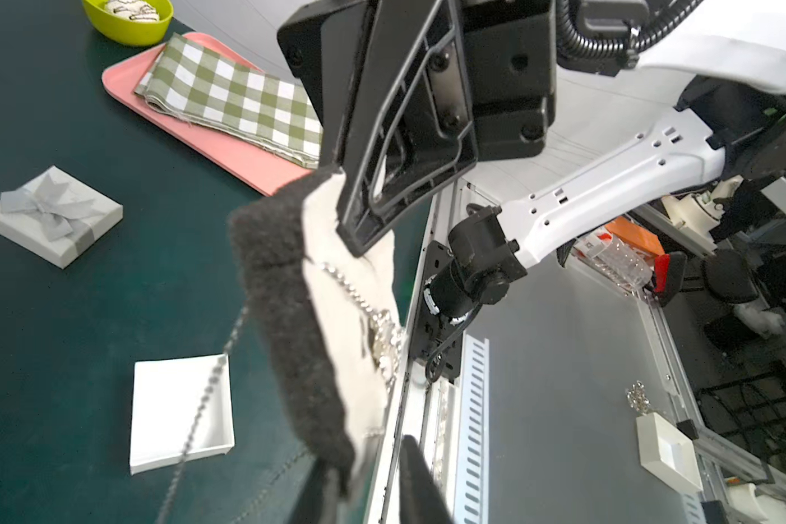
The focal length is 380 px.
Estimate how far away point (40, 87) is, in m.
0.434
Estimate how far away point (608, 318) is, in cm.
71.3
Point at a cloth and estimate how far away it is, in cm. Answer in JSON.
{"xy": [200, 87], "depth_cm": 53.8}
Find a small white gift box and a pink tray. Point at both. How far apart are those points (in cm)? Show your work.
Small white gift box: at (55, 216), depth ≈ 33.9 cm
Pink tray: at (245, 160), depth ≈ 51.1 cm
Offset in the image plane ≈ 14.3 cm
Depth offset = 51.1 - 33.9 = 17.2 cm
Distance = sqrt(offset in the image plane^2 + depth offset^2) = sqrt(14.3^2 + 17.2^2) = 22.4 cm
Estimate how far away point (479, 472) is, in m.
0.417
